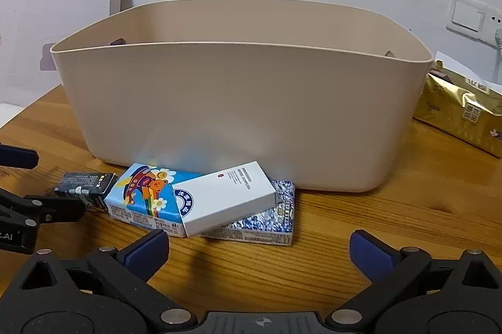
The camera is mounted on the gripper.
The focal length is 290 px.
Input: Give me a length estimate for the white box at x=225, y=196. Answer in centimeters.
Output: 5.8 centimeters
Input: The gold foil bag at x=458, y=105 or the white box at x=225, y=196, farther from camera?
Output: the gold foil bag
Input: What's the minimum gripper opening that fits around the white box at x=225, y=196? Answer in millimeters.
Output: 33 millimeters
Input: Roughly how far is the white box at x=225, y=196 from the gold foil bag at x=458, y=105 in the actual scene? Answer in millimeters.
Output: 282 millimeters
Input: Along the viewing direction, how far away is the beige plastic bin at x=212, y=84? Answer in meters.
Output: 0.159 meters
